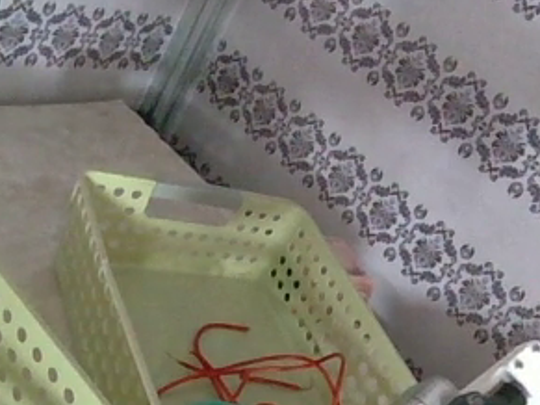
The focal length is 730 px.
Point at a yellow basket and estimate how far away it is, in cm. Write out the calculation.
Location: (162, 259)
Endpoints: (72, 321), (349, 282)
Apparent span = sqrt((349 - 72)^2 + (321 - 282)^2) = 280 px
Actual span ≈ 21.4 cm
Depth = focal length * actual span / apparent span = 730 * 21.4 / 280 = 55.8 cm
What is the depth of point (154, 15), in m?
0.789
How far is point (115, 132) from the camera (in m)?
0.757
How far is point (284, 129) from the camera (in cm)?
79.6
